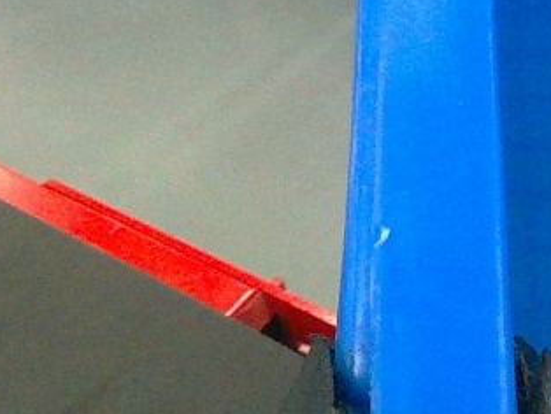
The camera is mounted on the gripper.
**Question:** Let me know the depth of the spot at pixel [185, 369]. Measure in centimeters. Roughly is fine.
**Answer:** 44 centimeters

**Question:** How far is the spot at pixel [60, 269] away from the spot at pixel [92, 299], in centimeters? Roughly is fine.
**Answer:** 4 centimeters

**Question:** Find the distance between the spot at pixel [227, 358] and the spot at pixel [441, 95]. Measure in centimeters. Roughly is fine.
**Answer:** 37 centimeters

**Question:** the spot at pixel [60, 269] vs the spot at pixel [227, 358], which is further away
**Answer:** The spot at pixel [60, 269]

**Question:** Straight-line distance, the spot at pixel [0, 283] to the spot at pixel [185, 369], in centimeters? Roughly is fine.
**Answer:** 17 centimeters

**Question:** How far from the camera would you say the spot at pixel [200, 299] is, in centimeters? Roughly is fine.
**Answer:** 48 centimeters

